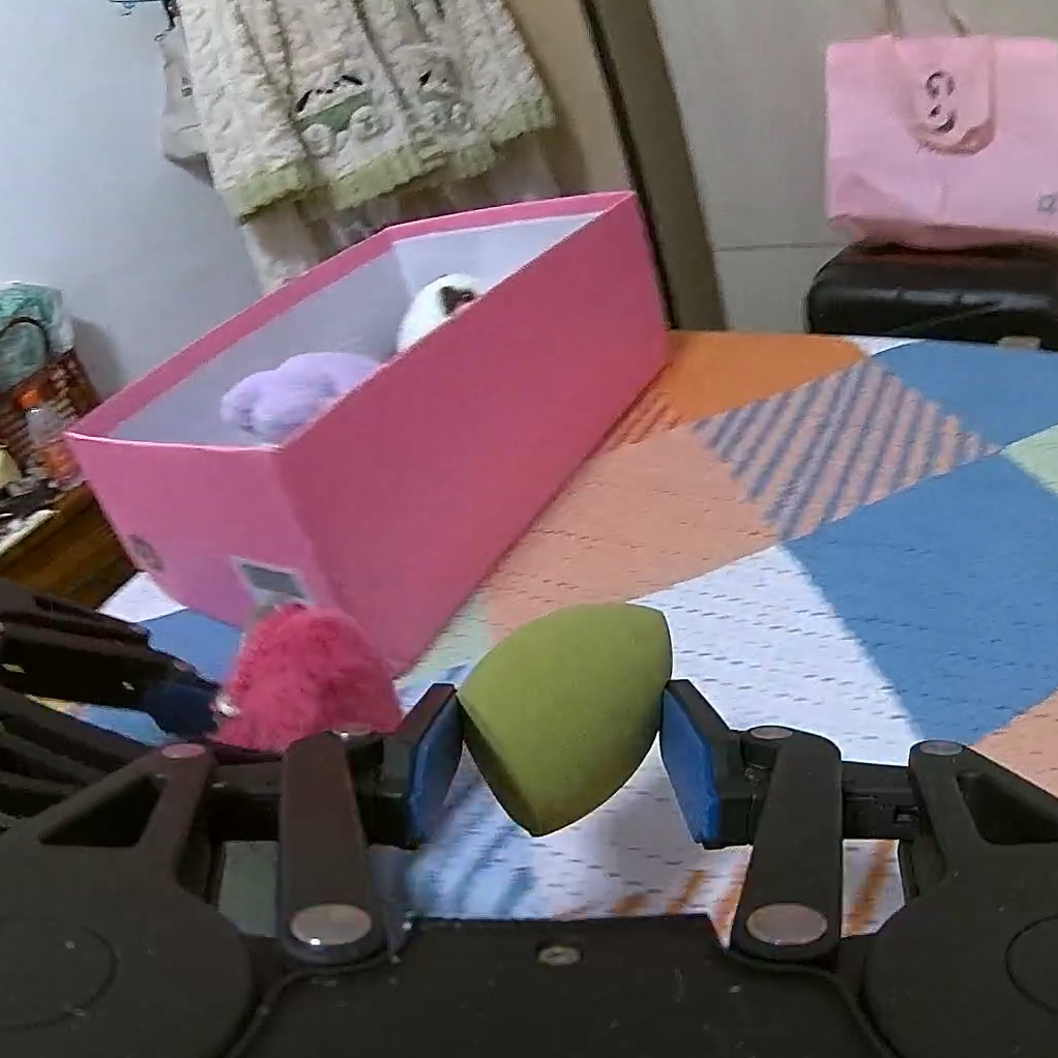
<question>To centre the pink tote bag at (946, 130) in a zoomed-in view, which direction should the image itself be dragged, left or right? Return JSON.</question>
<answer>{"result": "left"}</answer>
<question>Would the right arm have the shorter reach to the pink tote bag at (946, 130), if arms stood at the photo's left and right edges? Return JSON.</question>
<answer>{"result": "yes"}</answer>
